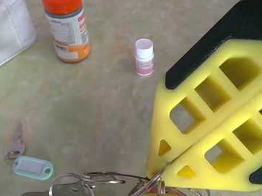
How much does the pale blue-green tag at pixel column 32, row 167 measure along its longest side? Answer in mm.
49 mm
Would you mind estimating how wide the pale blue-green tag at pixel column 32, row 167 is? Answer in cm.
2.3 cm
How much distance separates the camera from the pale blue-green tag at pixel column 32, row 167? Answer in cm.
33.2 cm
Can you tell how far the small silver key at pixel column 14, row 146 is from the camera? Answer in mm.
352 mm
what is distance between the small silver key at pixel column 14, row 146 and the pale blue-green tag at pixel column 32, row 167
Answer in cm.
4.2 cm
